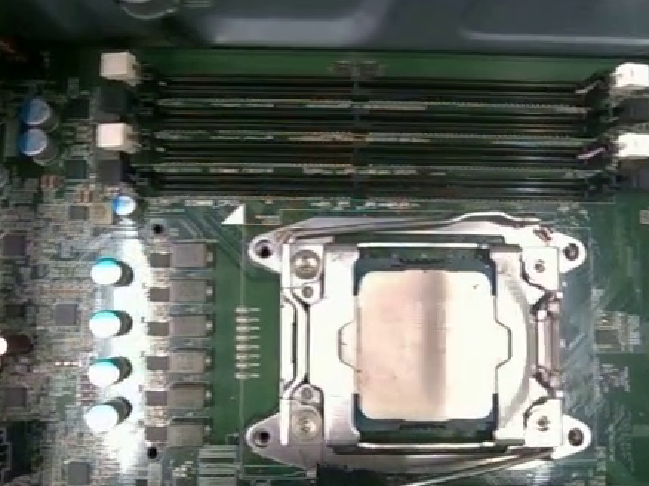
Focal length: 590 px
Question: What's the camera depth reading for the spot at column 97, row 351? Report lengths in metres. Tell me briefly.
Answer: It's roughly 0.173 m from the lens.

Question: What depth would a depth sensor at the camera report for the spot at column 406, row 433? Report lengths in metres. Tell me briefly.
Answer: Approximately 0.174 m.

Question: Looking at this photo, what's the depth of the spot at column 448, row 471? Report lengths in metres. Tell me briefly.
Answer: Somewhere near 0.173 m.

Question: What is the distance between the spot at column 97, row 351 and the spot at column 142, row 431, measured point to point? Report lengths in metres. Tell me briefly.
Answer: Approximately 0.028 m.

